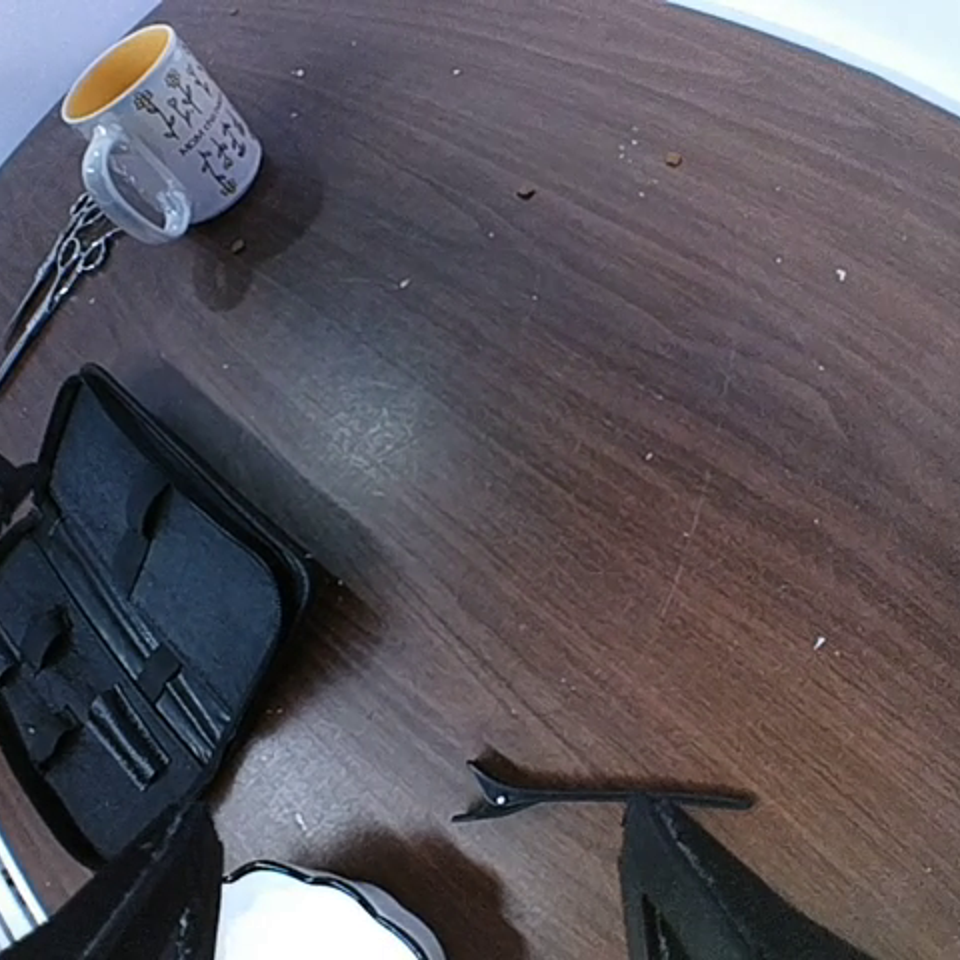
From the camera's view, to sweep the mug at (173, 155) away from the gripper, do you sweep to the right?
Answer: no
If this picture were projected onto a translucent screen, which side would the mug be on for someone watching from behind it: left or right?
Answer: right
